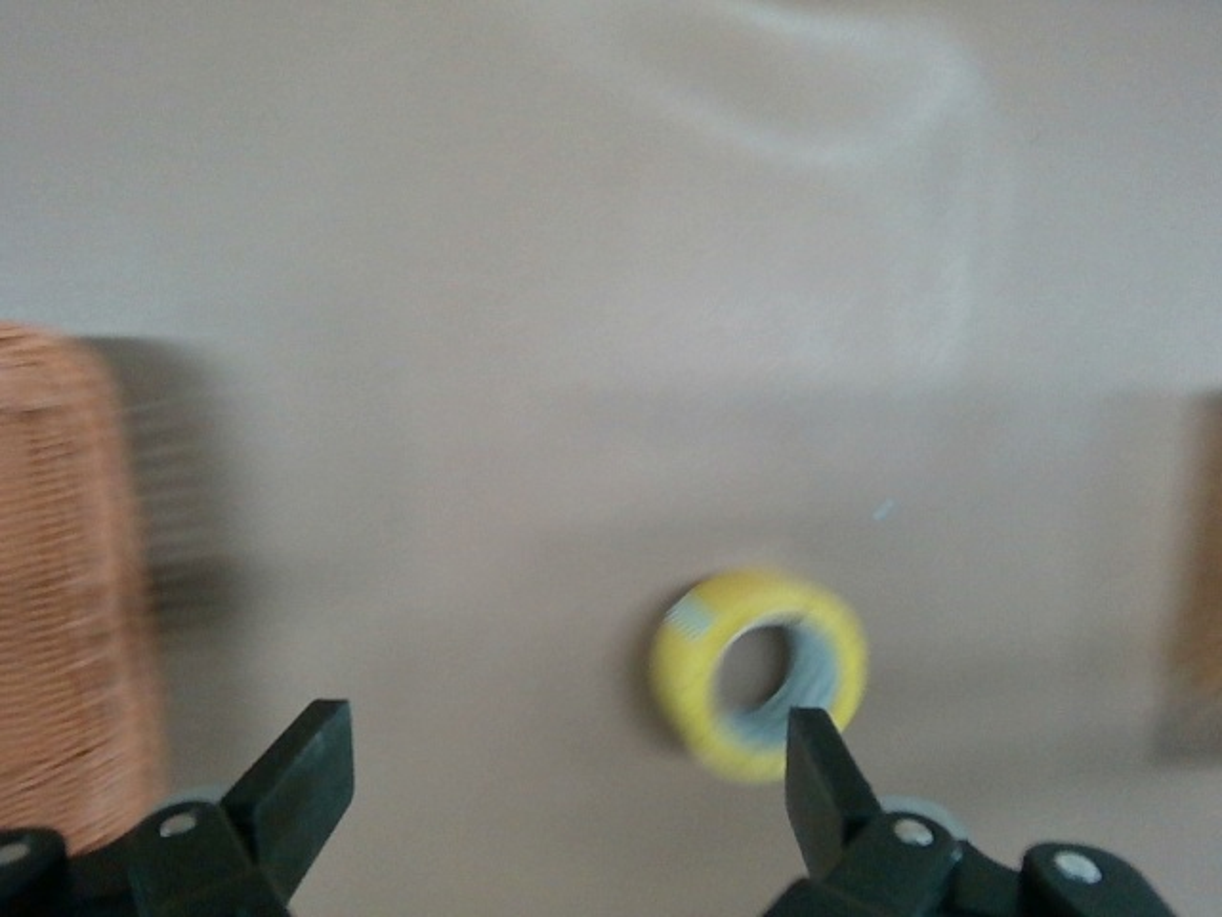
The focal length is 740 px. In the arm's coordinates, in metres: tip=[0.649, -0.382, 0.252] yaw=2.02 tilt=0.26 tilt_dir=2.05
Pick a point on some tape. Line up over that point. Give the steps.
Tape: at (758, 671)
Going straight down, the gripper lands at: (479, 545)
Offset right in the picture: about 0.170 m
Offset up in the picture: about -0.092 m
Picture right, in the arm's axes = (cos(yaw), sin(yaw)) = (cos(2.02), sin(2.02)) = (-0.434, 0.901)
Picture up, in the arm's axes = (-sin(yaw), cos(yaw)) = (-0.901, -0.434)
Move = offset right * picture right + offset up * picture up = 0.170 * (-0.434, 0.901) + (-0.092) * (-0.901, -0.434) = (0.009, 0.193) m
New position = tip + move = (0.649, -0.382) + (0.009, 0.193) = (0.658, -0.189) m
Distance to move = sqrt(0.009^2 + 0.193^2) = 0.193 m
Lined up to begin with (within 0.02 m)? 0.193 >= 0.02, so no
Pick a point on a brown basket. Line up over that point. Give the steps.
Brown basket: at (67, 631)
Going straight down, the gripper lands at: (479, 545)
Offset right in the picture: about -0.199 m
Offset up in the picture: about -0.027 m
Picture right, in the arm's axes = (cos(yaw), sin(yaw)) = (cos(2.02), sin(2.02)) = (-0.434, 0.901)
Picture up, in the arm's axes = (-sin(yaw), cos(yaw)) = (-0.901, -0.434)
Move = offset right * picture right + offset up * picture up = -0.199 * (-0.434, 0.901) + (-0.027) * (-0.901, -0.434) = (0.111, -0.168) m
New position = tip + move = (0.649, -0.382) + (0.111, -0.168) = (0.760, -0.550) m
Distance to move = sqrt(0.111^2 + (-0.168)^2) = 0.201 m
Lined up to begin with (within 0.02 m)? 0.201 >= 0.02, so no
